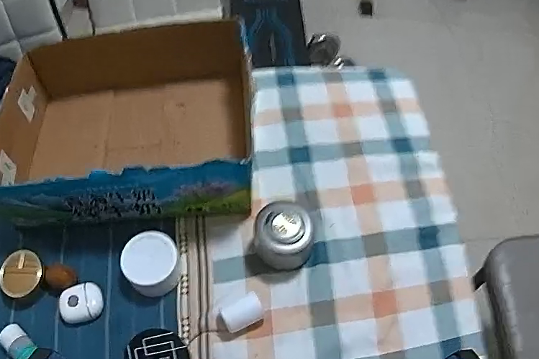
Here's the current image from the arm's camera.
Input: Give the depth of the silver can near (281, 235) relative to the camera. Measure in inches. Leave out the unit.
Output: 19.7
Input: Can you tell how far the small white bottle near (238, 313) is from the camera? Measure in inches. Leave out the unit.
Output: 18.7
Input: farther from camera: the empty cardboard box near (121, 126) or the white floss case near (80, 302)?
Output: empty cardboard box
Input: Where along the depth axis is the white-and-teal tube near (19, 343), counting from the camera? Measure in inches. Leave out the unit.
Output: 18.0
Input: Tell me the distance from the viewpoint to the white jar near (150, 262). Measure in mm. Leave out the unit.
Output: 497
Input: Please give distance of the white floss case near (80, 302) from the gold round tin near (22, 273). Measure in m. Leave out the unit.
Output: 0.092
